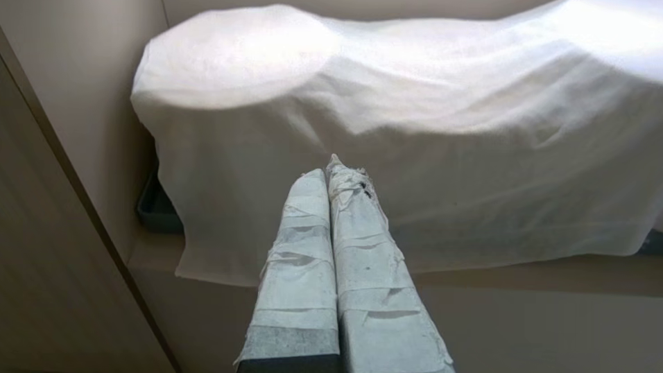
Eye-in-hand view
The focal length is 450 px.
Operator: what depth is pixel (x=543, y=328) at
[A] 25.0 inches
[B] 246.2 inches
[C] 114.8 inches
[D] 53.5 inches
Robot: A
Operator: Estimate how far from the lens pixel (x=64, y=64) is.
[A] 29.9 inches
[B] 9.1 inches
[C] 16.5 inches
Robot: C
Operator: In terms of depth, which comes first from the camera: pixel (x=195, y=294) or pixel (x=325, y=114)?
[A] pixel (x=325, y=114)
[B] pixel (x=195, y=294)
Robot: A
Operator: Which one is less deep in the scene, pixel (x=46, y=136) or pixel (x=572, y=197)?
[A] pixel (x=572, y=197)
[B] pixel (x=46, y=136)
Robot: B
